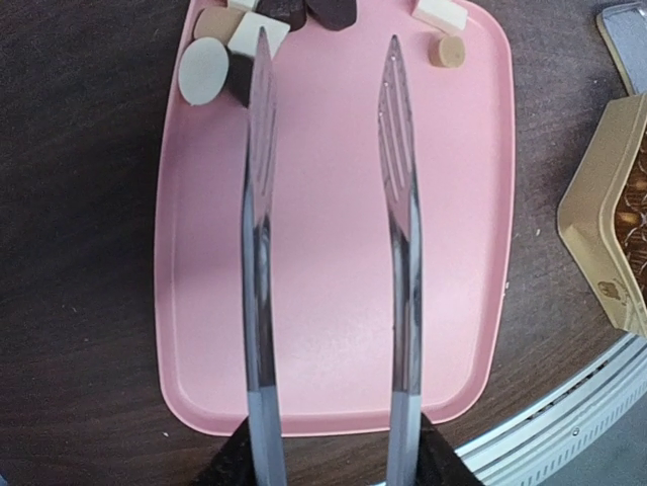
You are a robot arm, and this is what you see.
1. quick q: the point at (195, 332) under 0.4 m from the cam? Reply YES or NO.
YES
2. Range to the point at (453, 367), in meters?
roughly 0.225 m
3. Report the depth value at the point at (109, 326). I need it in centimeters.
roughly 17.7 cm
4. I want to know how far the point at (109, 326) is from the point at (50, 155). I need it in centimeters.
roughly 11.6 cm
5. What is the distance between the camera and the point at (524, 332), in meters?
roughly 0.241 m
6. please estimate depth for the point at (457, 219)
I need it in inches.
roughly 8.4 in
